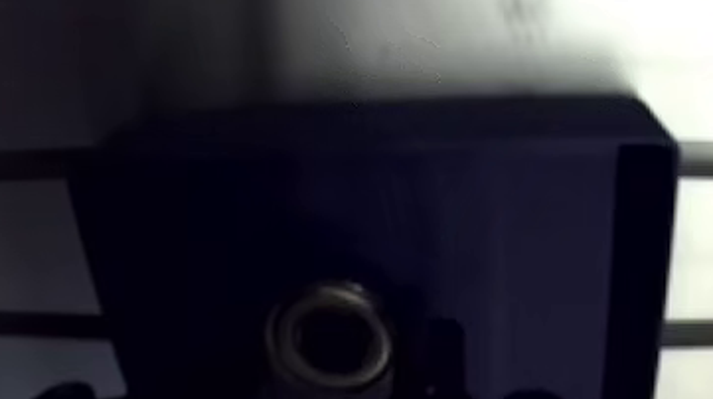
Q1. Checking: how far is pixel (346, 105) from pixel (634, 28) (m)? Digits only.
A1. 0.066

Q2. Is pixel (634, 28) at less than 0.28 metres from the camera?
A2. Yes.

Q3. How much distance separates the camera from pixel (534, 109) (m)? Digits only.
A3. 0.157

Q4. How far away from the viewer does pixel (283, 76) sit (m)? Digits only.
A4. 0.171

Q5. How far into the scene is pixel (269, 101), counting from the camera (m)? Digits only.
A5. 0.174

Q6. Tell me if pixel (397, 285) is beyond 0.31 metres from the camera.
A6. No.

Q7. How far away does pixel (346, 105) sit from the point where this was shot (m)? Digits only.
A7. 0.169

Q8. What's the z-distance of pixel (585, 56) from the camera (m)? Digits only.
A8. 0.160

